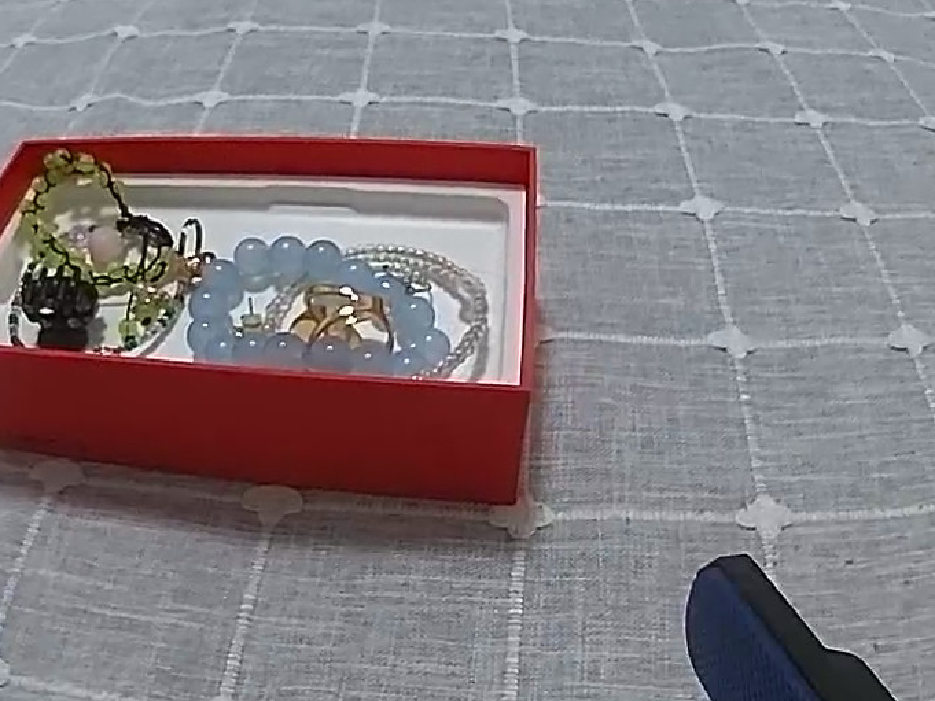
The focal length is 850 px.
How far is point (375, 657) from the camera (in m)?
0.206
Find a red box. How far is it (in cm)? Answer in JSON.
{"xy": [271, 425], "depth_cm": 22.2}
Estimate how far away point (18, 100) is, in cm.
42.5
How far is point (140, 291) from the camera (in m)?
0.256
